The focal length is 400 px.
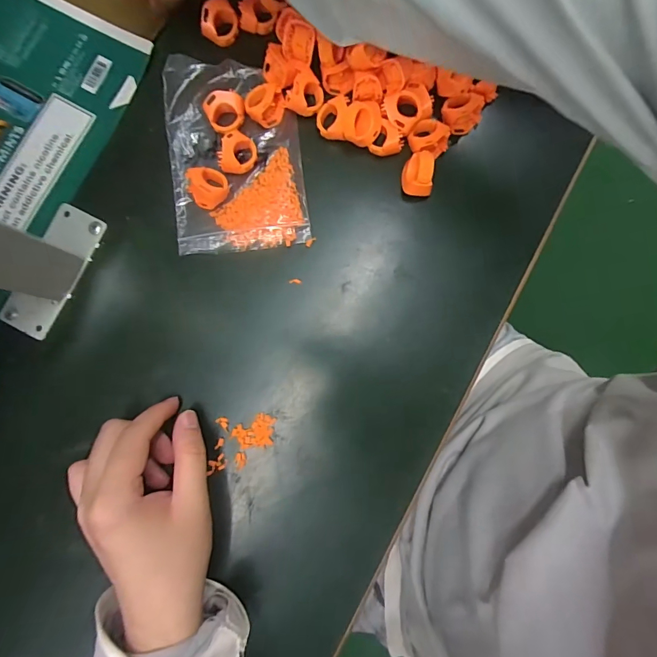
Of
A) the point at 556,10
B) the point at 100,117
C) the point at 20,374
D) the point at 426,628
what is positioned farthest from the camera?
the point at 426,628

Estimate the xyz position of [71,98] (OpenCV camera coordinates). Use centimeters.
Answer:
(-20.8, -18.7, 32.8)

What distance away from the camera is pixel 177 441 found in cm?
26.7

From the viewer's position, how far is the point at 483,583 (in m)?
0.311

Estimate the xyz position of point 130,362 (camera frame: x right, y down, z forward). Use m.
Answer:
(-0.147, 0.025, 0.301)

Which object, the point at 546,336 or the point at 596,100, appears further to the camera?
the point at 546,336

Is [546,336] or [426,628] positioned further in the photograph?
[546,336]

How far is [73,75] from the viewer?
0.329m

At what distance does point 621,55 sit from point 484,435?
317 millimetres

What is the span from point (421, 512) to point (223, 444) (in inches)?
8.78

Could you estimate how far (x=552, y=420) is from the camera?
1.200 feet

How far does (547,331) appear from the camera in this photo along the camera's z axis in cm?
60.8

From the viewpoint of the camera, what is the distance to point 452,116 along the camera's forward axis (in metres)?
0.302

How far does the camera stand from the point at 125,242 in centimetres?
30.7

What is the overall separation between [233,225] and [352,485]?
32.4 cm

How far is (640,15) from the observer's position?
6.49 inches

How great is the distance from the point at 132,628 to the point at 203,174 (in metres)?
0.296

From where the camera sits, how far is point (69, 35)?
1.080 ft

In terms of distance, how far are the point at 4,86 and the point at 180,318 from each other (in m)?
0.236

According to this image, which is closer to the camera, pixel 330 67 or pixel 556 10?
pixel 556 10

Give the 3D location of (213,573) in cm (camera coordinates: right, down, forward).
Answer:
(-8.2, 17.4, 28.7)

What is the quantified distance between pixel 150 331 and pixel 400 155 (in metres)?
0.236

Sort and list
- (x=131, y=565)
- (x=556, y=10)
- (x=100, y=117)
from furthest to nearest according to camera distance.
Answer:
1. (x=100, y=117)
2. (x=131, y=565)
3. (x=556, y=10)
